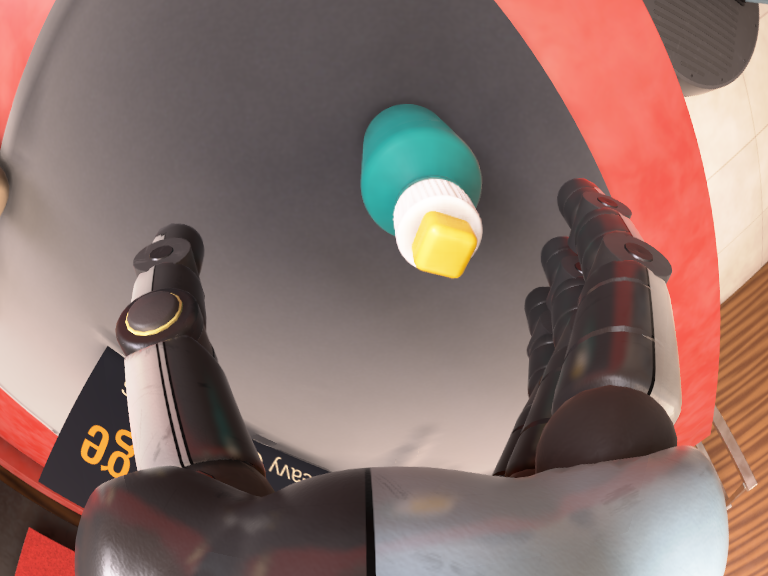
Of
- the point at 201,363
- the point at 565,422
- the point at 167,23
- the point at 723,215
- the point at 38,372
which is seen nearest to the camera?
the point at 565,422

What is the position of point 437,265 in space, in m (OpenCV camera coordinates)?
(0.016, -0.007, 0.104)

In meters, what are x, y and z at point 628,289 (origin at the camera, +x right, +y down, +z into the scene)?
(0.054, 0.000, 0.067)

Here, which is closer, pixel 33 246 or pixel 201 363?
pixel 201 363

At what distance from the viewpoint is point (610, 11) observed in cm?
14.9

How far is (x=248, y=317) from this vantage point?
0.937 feet

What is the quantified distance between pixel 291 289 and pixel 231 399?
0.625 ft

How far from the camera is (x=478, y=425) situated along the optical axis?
0.401 meters

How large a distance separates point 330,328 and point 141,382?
0.222 meters

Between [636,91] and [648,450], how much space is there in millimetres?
255

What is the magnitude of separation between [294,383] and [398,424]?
0.131 meters

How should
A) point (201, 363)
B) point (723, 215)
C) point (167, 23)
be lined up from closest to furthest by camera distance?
point (201, 363), point (167, 23), point (723, 215)

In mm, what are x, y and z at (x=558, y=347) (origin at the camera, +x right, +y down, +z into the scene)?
(58, 20, 110)

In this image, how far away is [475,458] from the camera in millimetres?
457

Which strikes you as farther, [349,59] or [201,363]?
[349,59]

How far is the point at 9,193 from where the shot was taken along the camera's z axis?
0.628 ft

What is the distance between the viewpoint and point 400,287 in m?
0.273

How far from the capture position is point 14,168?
17.9cm

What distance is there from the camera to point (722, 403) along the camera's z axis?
1128 mm

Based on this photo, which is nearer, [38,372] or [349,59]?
[349,59]

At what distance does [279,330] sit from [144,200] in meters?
0.153

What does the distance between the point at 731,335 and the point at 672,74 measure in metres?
1.975

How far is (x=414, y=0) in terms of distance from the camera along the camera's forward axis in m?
0.155
